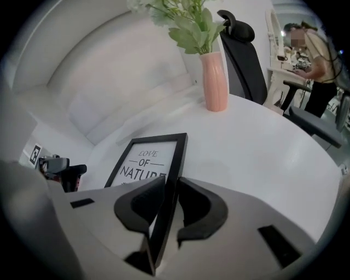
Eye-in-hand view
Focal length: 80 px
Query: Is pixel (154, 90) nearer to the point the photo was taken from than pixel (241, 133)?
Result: no
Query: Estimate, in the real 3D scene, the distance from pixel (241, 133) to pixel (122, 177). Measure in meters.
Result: 0.238
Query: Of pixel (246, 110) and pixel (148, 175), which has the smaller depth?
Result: pixel (148, 175)
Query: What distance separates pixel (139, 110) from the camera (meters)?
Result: 0.389
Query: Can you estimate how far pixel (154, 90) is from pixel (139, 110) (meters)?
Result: 0.124
